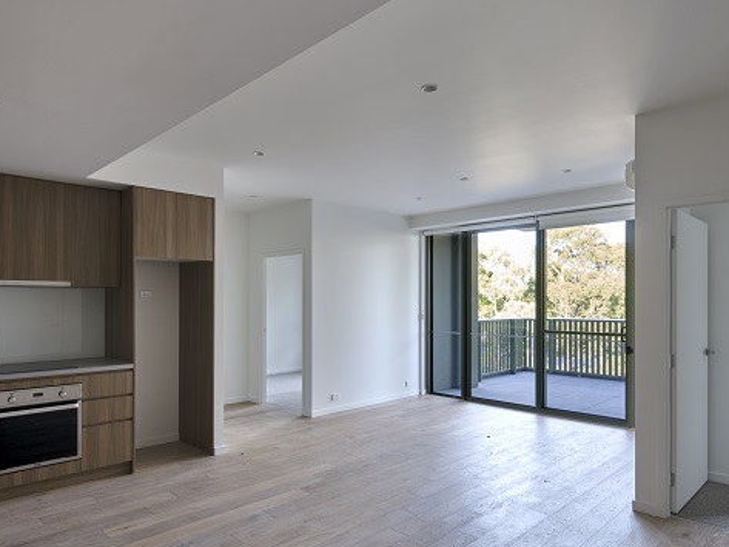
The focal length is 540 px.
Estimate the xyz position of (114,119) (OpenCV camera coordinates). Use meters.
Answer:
(-1.31, -0.80, 2.76)

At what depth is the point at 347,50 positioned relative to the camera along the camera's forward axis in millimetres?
2611

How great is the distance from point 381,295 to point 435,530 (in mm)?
4196

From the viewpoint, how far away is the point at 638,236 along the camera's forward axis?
12.2 feet

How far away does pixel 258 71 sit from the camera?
7.25 feet

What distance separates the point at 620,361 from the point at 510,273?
64.7 inches

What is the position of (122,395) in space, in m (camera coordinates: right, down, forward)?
(-1.96, 0.98, 4.23)

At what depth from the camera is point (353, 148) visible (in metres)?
4.30

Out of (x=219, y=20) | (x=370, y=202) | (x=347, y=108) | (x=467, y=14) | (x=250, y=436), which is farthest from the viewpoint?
(x=370, y=202)

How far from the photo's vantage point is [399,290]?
25.0ft

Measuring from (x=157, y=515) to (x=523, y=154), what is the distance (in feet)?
12.7

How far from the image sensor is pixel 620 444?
209 inches

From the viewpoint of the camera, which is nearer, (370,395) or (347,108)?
(347,108)

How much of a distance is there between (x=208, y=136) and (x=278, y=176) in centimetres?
132

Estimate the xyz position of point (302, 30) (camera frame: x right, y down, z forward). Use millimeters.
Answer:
(-222, -845, 1889)

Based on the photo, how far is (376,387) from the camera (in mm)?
7191

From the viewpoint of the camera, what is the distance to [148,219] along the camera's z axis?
4391 mm

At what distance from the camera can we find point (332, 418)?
20.8ft

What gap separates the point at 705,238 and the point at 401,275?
4003 mm

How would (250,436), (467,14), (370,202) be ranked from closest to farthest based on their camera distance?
(467,14) → (250,436) → (370,202)

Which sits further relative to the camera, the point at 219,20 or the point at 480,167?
the point at 480,167

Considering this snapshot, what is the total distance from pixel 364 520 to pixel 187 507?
122 centimetres

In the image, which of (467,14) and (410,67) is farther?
(410,67)
